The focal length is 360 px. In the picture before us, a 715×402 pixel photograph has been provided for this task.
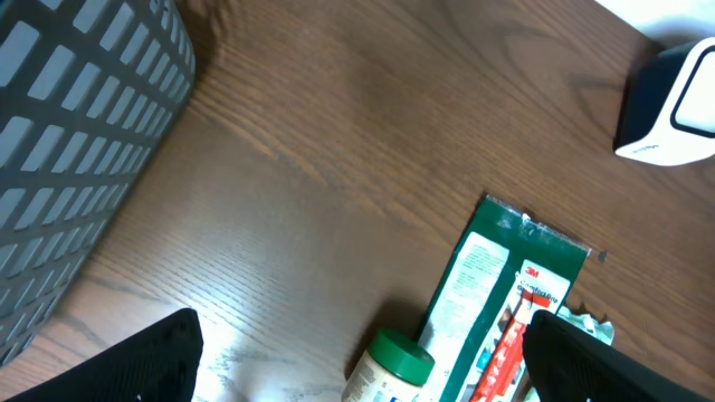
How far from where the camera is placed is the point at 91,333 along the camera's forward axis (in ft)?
1.177

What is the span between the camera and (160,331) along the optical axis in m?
0.079

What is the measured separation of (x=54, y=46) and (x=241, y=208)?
23.4 cm

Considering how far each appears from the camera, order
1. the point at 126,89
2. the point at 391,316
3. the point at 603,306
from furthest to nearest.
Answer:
the point at 603,306 > the point at 391,316 > the point at 126,89

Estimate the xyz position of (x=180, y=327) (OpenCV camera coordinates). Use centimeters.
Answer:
(-4.3, 3.0, 8.7)

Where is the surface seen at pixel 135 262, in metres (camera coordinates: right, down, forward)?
(-0.227, 0.063, 0.365)

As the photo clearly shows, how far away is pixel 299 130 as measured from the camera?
0.388 metres

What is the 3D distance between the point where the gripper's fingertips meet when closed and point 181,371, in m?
0.044

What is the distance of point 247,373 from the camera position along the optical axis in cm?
38.0

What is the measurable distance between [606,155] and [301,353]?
1.407 ft

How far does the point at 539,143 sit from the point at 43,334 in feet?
1.853

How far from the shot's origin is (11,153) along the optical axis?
0.166 m

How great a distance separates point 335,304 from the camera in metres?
0.394

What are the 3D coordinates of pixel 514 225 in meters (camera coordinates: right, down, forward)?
(0.174, 0.027, 0.408)

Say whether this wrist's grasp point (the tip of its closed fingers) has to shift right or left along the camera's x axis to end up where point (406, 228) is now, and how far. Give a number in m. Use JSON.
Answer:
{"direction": "right", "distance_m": 0.052}

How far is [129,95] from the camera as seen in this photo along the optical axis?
24.5cm

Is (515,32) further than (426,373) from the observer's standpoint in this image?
Yes

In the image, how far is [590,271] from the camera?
43.8cm

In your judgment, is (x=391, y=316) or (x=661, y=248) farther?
(x=661, y=248)

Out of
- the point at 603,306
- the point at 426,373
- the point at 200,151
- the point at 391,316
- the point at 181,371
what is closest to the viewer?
the point at 181,371

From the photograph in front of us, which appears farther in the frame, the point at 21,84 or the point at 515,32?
the point at 515,32

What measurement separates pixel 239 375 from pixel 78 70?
31.9cm

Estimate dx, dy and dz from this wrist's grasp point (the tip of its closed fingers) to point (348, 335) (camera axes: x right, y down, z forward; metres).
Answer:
(-0.012, 0.113, 0.300)

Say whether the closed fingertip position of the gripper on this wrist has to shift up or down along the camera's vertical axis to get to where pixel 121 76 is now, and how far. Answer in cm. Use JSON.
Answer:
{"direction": "up", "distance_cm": 11.0}

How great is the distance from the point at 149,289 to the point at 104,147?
0.580 feet

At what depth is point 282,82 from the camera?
38.5 centimetres

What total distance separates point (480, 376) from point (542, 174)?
24.3 centimetres
